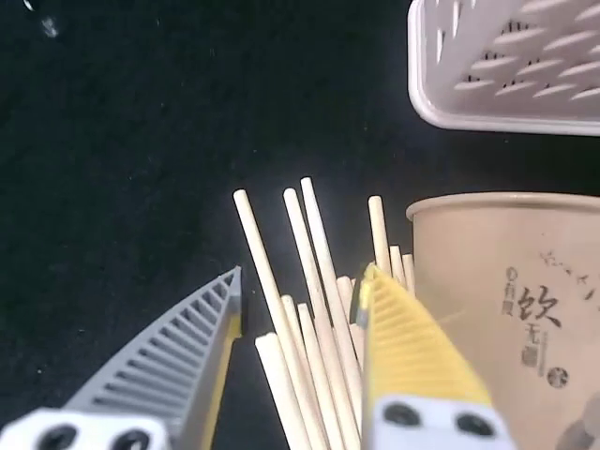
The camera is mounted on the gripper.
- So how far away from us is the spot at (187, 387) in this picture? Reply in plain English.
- Depth: 8.5 centimetres.
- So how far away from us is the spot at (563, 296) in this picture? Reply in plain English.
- Depth: 11.5 centimetres.
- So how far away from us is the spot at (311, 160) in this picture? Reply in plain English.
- Depth: 18.8 centimetres.
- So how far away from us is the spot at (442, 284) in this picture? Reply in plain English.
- Depth: 14.0 centimetres.
